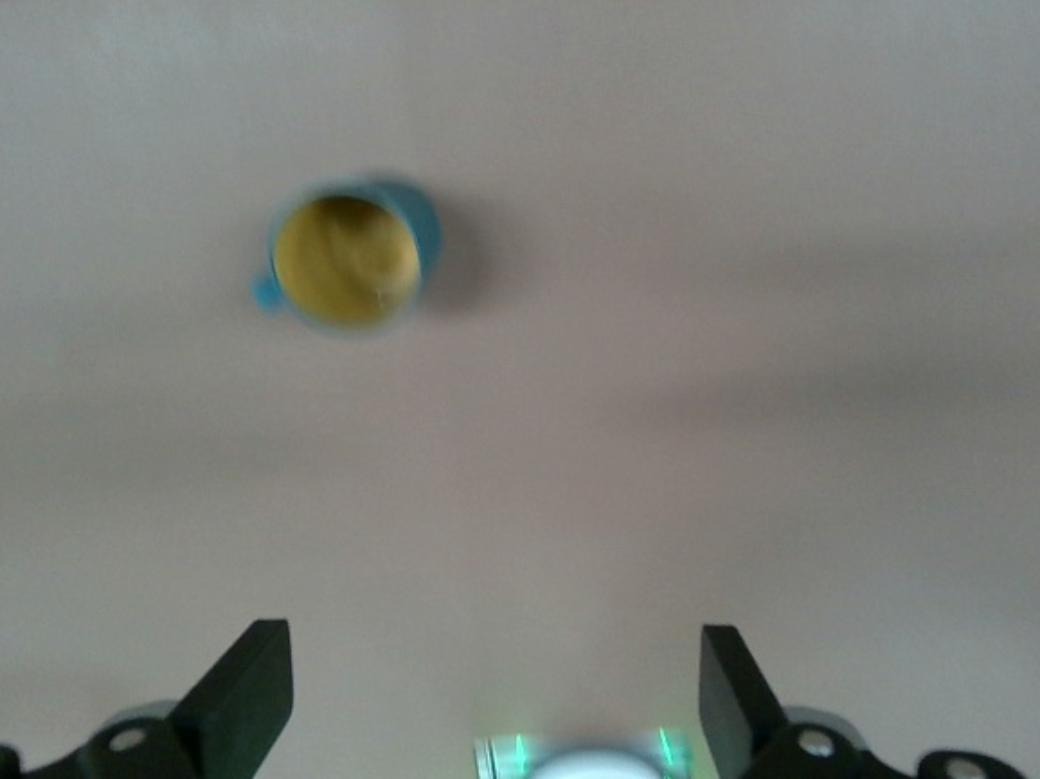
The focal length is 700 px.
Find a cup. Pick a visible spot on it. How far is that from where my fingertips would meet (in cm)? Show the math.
Where the fingertips would meet: pixel (502, 639), depth ≈ 16.4 cm
Cup: pixel (353, 247), depth ≈ 46.3 cm
Forward = object depth - fingertip depth = 46.3 - 16.4 = 29.9 cm
Right of the fingertips ≈ -11.9 cm
Down from the fingertips ≈ -15.2 cm
Total distance = √(forward² + right² + down²) = √(29.9² + (-11.9)² + (-15.2)²) = 35.6 cm
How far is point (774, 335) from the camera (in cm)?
49.2
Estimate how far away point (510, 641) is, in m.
0.591
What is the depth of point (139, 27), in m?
0.419
